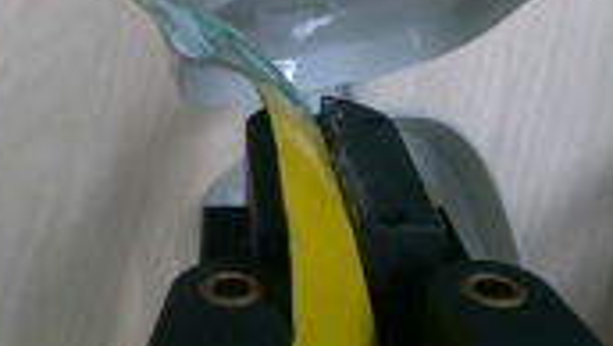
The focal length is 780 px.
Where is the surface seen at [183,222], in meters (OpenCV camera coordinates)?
(-0.045, 0.018, 0.281)

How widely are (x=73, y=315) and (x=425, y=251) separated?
212 millimetres

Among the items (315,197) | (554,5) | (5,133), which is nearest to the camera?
(315,197)

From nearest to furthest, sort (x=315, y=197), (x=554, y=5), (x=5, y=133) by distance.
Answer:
(x=315, y=197) < (x=5, y=133) < (x=554, y=5)

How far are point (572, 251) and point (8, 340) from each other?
0.21 m

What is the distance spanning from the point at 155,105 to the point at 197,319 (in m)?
0.22

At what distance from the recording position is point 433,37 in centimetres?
18.6

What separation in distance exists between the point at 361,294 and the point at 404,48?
115mm

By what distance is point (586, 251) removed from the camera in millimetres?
312

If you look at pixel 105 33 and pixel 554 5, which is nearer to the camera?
pixel 105 33

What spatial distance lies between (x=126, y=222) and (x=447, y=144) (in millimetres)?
131

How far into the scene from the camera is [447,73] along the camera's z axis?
12.20 inches

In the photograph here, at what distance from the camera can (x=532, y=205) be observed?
12.21 inches

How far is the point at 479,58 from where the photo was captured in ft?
1.03

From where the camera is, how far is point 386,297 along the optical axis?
0.08 metres

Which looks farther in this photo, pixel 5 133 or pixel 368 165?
pixel 5 133

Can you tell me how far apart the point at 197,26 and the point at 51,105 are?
0.19m

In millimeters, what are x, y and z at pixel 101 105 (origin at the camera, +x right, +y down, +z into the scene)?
(-76, -25, 281)

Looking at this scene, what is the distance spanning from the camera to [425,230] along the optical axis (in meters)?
0.09

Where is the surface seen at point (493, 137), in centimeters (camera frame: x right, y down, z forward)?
(7.3, -1.4, 31.1)

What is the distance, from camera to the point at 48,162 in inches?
10.82

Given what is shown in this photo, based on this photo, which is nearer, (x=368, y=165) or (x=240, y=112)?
(x=368, y=165)

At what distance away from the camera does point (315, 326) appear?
7.9 centimetres
